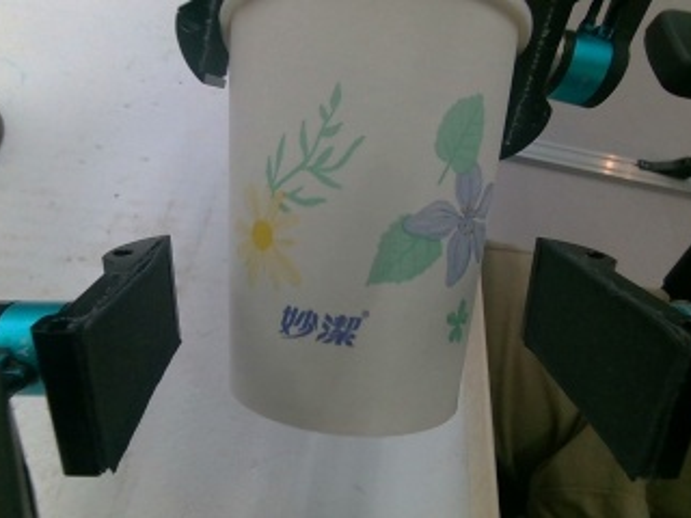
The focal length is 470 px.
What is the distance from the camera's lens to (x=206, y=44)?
101 mm

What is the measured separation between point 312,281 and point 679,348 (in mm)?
56

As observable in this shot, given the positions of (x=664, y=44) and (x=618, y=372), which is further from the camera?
(x=664, y=44)

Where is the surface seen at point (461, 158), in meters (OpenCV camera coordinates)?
(0.021, -0.018, 0.086)

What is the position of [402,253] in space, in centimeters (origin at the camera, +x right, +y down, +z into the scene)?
(1.0, -0.1, 8.5)

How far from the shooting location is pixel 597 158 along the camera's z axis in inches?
48.50

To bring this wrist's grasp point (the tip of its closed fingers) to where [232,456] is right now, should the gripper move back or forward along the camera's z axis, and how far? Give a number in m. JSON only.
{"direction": "forward", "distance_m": 0.078}

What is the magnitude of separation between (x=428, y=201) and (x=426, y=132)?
1.2cm

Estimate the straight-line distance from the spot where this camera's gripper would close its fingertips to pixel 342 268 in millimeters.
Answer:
31

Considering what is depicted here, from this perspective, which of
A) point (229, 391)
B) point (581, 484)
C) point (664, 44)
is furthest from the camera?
point (664, 44)

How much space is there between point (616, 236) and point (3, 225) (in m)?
1.170

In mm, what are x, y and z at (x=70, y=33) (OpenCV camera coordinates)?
(-215, -177, 348)

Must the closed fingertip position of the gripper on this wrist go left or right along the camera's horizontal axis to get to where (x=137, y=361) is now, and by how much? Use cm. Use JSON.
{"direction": "left", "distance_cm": 3.9}

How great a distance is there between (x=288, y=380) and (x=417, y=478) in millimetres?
133

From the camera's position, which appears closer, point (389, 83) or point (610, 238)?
point (389, 83)

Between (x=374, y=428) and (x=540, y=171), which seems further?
(x=540, y=171)

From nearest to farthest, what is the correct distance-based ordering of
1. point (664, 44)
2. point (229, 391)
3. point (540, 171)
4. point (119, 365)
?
point (119, 365) → point (229, 391) → point (664, 44) → point (540, 171)

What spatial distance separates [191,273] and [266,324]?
0.535 feet

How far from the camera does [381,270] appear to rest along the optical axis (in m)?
0.084

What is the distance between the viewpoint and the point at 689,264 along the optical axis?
45.6cm

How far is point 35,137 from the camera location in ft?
0.922

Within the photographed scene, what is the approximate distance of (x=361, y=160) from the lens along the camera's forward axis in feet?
0.264

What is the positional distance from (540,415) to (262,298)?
1.016 ft

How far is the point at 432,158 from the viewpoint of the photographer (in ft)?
0.272

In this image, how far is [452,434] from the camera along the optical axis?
0.686ft

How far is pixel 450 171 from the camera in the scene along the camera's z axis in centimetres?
8.5

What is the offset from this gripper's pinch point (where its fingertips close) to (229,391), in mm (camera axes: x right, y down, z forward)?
(-53, 52, 93)
